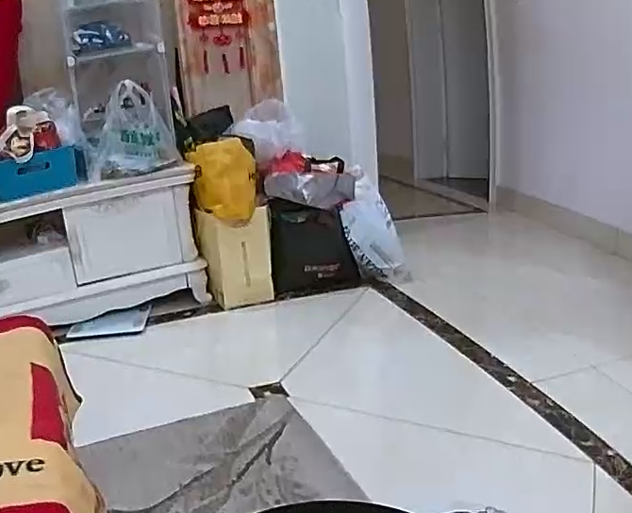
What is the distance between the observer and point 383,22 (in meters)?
3.441

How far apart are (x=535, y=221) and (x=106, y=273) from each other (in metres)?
2.213

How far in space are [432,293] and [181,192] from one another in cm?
91.1

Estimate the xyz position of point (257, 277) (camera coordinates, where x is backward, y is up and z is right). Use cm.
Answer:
(-196.6, -7.2, -19.5)

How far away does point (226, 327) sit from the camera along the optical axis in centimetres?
179.6

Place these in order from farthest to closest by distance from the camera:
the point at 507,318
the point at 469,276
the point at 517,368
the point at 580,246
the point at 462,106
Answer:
the point at 462,106
the point at 580,246
the point at 469,276
the point at 507,318
the point at 517,368

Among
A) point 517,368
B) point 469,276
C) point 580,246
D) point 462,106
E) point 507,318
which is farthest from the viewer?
point 462,106

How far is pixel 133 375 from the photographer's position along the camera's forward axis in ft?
4.941

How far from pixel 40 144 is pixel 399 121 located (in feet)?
8.045

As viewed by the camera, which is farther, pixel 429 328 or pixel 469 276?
pixel 469 276

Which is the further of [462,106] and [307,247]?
[462,106]

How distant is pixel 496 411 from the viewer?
4.380 ft

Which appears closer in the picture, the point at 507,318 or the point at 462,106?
the point at 507,318

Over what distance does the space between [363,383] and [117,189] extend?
0.946 m

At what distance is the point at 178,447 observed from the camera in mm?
1187

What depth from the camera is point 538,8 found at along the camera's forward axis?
2.664 meters

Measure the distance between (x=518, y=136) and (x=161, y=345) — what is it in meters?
2.282

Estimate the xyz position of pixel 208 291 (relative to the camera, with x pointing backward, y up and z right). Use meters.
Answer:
(-1.971, -0.119, -0.364)

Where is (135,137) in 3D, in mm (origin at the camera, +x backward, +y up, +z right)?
(-1739, 391, -541)

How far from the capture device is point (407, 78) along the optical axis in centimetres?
342.2

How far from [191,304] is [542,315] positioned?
119.5 cm

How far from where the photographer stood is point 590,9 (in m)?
2.338

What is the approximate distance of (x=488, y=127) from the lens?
3623 mm
